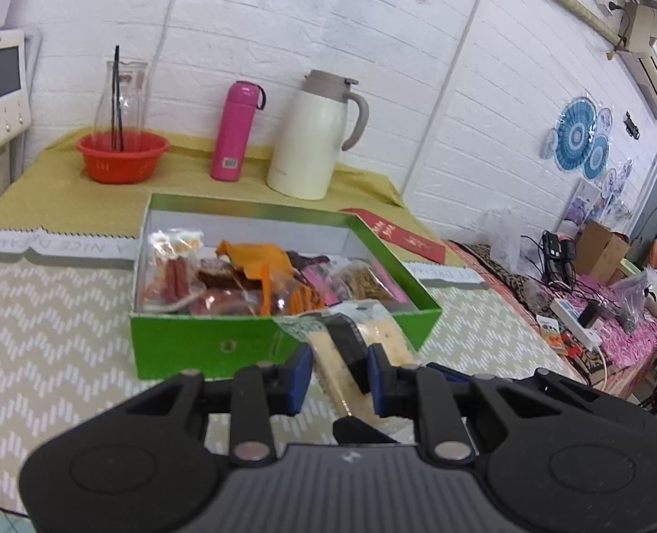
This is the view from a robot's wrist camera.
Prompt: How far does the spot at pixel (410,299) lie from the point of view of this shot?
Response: 36.5 cm

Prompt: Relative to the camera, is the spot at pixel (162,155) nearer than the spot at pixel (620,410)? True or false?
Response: false

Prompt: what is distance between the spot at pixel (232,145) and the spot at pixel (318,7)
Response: 34.5 cm

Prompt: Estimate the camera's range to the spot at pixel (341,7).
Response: 57.3 cm

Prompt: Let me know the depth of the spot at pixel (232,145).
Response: 61.2 cm

